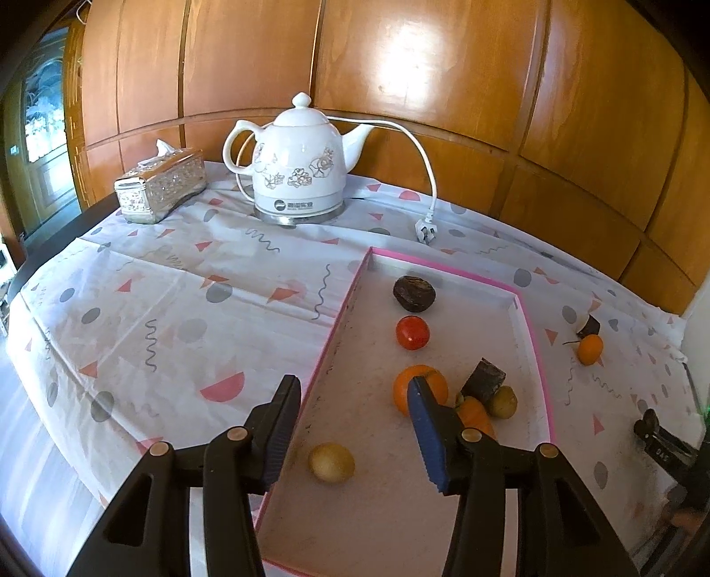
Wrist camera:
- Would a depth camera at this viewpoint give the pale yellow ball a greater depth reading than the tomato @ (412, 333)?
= no
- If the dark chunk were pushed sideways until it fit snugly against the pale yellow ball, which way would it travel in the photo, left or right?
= left
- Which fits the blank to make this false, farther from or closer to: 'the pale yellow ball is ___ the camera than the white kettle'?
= farther from
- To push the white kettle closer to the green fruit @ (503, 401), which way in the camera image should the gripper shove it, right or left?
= right
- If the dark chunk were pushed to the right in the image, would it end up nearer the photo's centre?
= no
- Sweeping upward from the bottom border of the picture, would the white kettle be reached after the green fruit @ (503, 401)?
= yes
